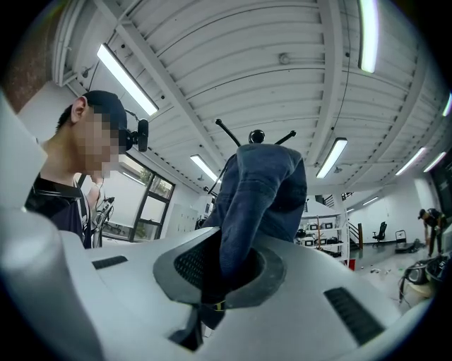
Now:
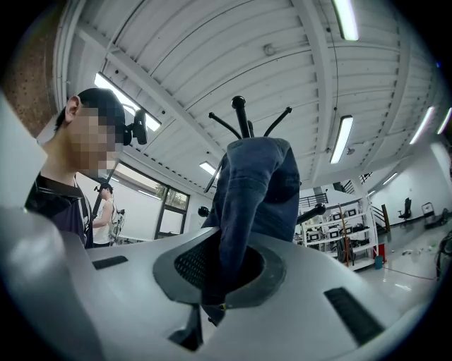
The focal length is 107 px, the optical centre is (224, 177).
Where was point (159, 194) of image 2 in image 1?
[143, 179]
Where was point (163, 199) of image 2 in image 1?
[148, 185]
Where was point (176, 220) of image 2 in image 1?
[158, 208]
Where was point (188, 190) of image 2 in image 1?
[174, 179]
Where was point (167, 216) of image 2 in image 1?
[149, 203]
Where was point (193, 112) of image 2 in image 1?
[194, 103]
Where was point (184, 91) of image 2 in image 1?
[189, 80]
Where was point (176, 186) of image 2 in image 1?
[162, 174]
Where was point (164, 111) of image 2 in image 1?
[163, 96]
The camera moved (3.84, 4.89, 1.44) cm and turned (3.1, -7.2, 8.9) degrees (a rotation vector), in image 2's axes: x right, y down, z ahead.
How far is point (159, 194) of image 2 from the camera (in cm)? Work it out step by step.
In image 1: (143, 179)
Lens distortion: too large to triangulate
Estimated depth ~ 294.1 cm
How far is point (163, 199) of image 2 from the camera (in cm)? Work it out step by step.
In image 1: (148, 185)
Lens distortion: too large to triangulate
Estimated depth ~ 300.3 cm
